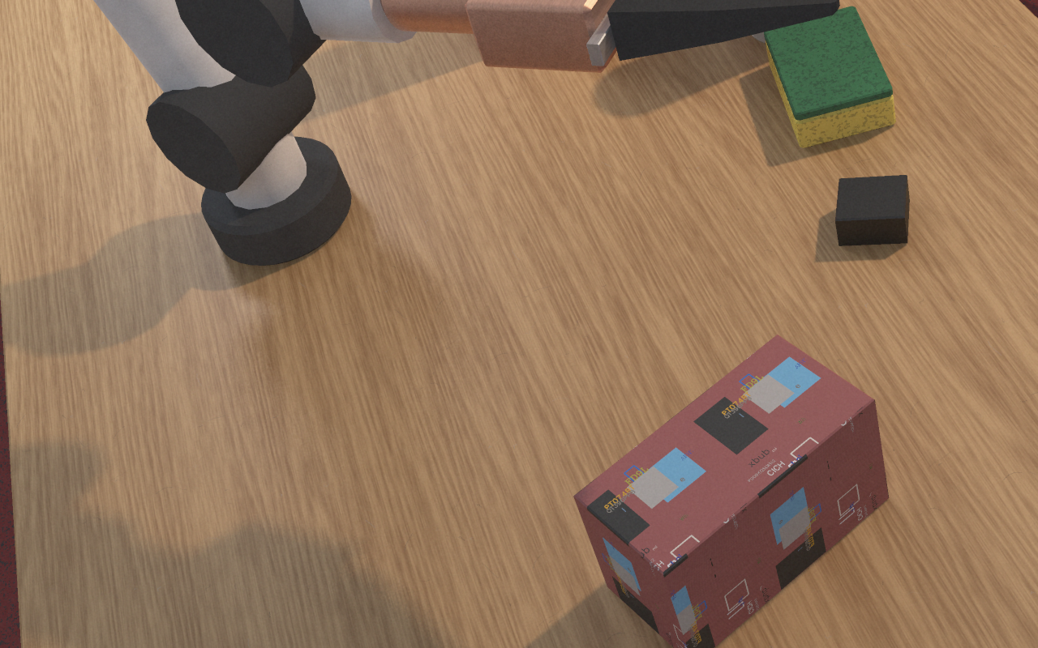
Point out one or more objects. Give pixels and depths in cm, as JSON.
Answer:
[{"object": "block", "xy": [872, 211], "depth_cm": 86.9}]

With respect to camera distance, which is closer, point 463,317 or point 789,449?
point 789,449

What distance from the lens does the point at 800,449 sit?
70.0cm

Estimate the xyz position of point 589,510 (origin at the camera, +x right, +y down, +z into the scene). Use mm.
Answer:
(32, 84, 708)

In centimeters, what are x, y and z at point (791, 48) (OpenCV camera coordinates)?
(17.0, -17.2, 97.5)

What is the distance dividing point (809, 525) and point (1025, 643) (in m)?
0.11

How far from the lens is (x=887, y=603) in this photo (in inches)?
28.46

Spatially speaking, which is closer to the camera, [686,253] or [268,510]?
[268,510]

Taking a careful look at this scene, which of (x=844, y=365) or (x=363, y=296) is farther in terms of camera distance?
(x=363, y=296)

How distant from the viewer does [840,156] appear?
36.94 inches

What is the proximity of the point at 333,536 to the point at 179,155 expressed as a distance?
27.5cm

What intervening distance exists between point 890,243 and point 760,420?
0.21m

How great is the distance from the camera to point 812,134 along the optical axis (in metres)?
0.94

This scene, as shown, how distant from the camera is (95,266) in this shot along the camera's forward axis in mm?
1049

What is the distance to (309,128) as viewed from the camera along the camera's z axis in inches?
43.16

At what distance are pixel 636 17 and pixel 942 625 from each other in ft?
1.00

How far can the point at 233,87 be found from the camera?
93.2cm

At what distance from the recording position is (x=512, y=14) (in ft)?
2.19
